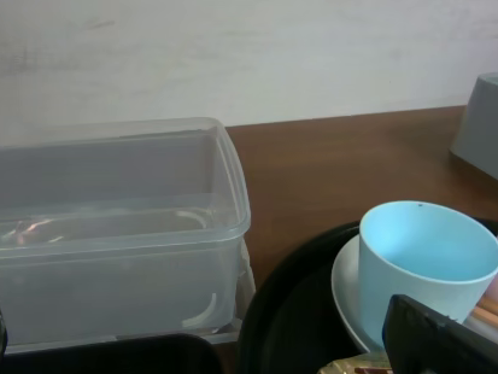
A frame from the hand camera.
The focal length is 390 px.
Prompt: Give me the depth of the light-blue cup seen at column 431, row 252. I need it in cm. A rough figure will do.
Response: 27

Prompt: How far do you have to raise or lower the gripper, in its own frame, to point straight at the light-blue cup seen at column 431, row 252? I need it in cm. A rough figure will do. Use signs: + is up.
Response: -9

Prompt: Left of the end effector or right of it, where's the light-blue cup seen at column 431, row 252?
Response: right

